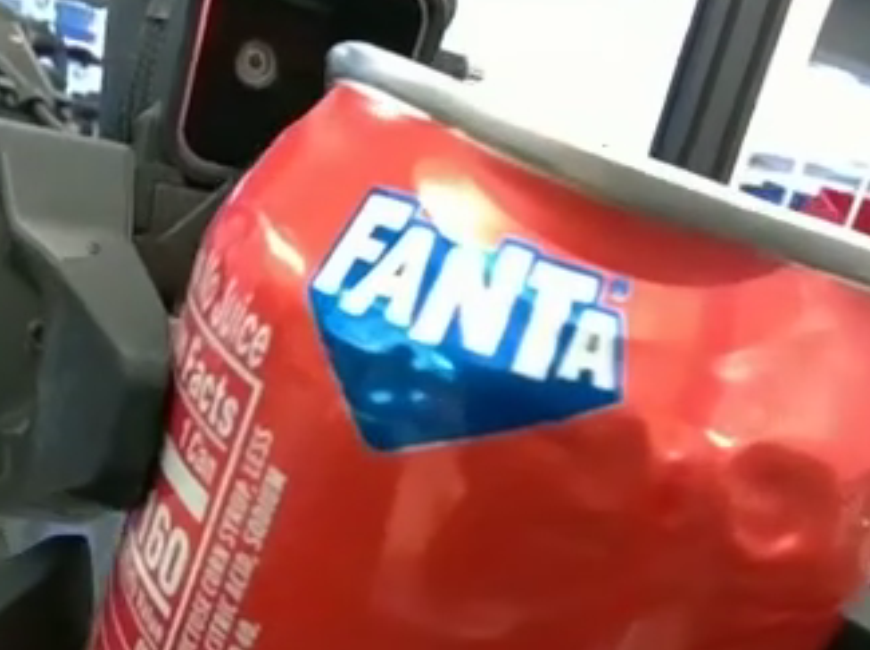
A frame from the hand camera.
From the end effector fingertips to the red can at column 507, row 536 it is 4.4 cm.
